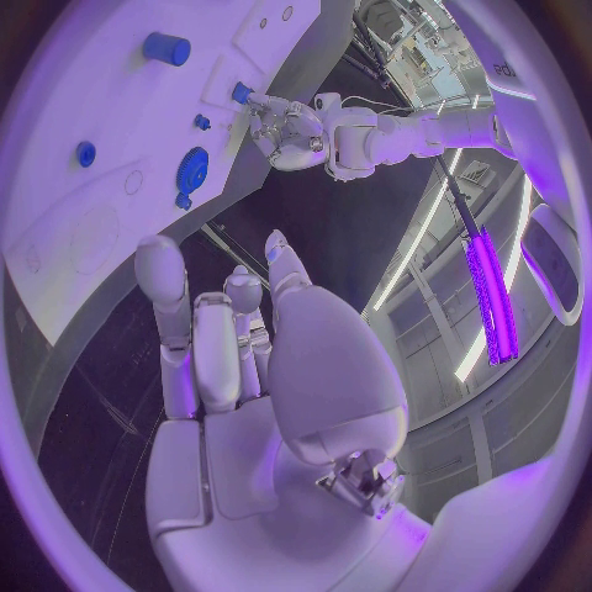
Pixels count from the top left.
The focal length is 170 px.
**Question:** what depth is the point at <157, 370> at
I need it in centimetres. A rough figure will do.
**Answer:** 54 centimetres

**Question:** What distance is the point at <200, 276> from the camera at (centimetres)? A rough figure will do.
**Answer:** 77 centimetres

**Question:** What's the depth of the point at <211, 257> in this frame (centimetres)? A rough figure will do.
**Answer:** 84 centimetres

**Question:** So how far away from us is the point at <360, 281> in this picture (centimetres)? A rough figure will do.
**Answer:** 112 centimetres

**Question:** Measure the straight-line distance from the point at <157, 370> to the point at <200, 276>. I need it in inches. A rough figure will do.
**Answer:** 16 inches

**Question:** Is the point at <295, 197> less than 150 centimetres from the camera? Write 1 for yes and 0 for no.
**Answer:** 1

